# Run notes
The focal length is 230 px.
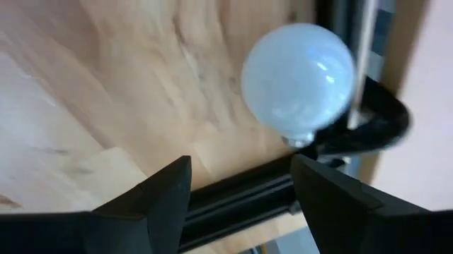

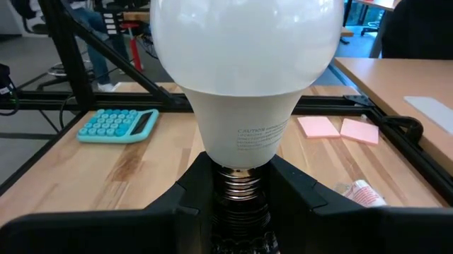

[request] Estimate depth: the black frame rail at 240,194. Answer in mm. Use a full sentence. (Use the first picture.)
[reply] In camera coordinates, the black frame rail at 240,194 has a depth of 214 mm.
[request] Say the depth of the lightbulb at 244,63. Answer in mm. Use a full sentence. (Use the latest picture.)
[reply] Along the camera's viewing axis, the lightbulb at 244,63 is 59 mm out.
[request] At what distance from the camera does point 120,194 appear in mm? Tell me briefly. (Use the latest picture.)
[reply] The range from the camera to point 120,194 is 379 mm.
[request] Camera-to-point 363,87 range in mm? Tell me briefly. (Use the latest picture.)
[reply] Judging by eye, point 363,87 is 750 mm from the camera.
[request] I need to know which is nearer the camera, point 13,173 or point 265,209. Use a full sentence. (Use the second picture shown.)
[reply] Between point 13,173 and point 265,209, the one closer to the camera is point 265,209.
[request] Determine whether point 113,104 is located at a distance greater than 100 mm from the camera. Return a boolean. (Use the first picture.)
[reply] True
